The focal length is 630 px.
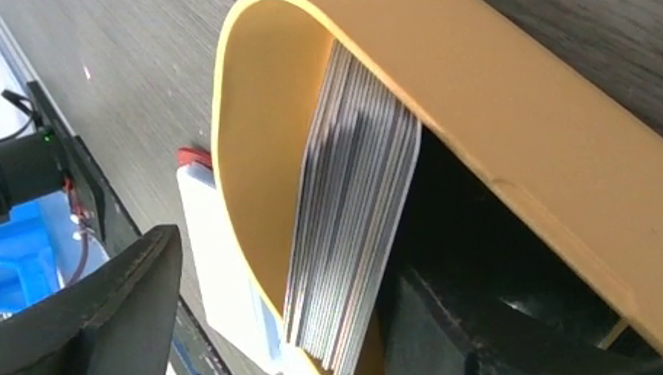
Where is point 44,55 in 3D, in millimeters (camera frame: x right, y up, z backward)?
(-269, 123, -564)

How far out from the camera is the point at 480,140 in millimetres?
99

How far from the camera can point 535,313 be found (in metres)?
0.131

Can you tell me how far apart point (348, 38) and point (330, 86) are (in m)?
0.018

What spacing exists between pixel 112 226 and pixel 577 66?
0.490m

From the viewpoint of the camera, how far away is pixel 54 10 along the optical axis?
47.3 centimetres

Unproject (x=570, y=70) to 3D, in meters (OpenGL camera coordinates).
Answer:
(0.045, 0.022, -0.120)

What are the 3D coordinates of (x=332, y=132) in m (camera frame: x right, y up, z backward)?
(0.000, 0.011, -0.129)

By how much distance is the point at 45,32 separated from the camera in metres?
0.528

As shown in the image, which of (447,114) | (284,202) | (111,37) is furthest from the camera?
(111,37)

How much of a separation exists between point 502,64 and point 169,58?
8.82 inches

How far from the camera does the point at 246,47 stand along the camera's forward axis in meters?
0.155

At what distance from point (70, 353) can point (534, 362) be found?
0.054m

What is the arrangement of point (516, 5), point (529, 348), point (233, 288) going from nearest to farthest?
point (529, 348) → point (516, 5) → point (233, 288)

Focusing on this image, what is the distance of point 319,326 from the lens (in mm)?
149

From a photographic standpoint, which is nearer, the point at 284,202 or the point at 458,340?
the point at 458,340

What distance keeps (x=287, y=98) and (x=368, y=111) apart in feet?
0.205

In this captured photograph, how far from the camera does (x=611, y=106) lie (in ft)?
0.376

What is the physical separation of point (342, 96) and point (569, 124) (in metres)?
0.042

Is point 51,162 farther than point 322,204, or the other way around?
point 51,162

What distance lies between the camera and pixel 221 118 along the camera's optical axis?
173 mm

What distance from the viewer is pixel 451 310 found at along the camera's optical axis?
3.70 inches

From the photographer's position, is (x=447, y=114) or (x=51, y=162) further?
(x=51, y=162)
